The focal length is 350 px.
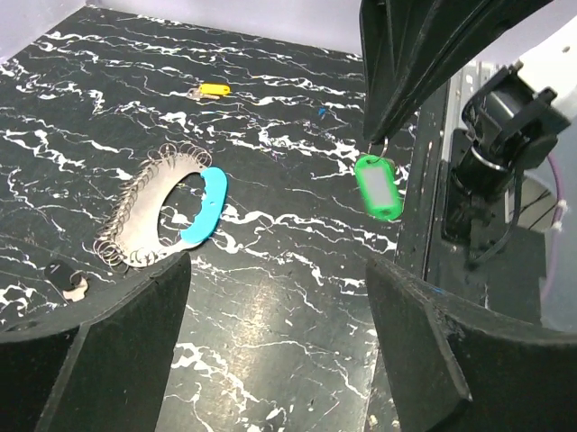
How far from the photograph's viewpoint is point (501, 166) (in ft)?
1.282

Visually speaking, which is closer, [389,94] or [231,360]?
[389,94]

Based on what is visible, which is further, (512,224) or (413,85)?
(512,224)

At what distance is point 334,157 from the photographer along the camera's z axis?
1.598 ft

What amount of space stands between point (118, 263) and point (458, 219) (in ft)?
1.310

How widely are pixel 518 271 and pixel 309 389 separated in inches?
10.56

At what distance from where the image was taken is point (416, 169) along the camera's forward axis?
1.576 feet

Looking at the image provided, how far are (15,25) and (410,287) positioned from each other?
81.0 cm

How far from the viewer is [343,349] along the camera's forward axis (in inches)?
13.44

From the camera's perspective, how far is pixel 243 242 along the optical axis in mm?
408

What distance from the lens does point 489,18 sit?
14.9cm

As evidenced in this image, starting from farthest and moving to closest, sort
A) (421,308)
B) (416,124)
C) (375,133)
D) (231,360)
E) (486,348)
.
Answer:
(416,124) > (231,360) > (375,133) > (421,308) > (486,348)

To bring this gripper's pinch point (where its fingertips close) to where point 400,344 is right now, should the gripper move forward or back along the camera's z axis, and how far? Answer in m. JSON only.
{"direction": "back", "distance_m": 0.044}

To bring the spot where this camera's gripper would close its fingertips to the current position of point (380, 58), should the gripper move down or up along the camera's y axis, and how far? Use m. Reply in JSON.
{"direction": "up", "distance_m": 0.108}

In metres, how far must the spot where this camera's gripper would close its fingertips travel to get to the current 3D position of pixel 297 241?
0.261

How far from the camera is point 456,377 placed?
0.073 metres

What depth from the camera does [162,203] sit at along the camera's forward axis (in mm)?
438

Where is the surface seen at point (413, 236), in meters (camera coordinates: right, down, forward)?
(0.157, 0.021, 0.421)

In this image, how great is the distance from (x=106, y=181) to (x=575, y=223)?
1.948 ft

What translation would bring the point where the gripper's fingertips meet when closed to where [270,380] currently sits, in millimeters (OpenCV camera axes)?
(-8, 131, 176)

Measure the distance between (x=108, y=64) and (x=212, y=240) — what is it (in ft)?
1.376

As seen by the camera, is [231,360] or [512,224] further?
[512,224]

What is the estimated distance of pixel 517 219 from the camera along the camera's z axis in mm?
415

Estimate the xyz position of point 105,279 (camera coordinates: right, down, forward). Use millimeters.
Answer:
(-191, 66, 379)

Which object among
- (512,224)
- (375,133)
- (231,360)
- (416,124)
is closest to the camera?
(375,133)

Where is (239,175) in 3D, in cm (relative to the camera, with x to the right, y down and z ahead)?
(-5.6, -5.7, 46.6)

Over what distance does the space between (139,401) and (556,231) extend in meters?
0.496
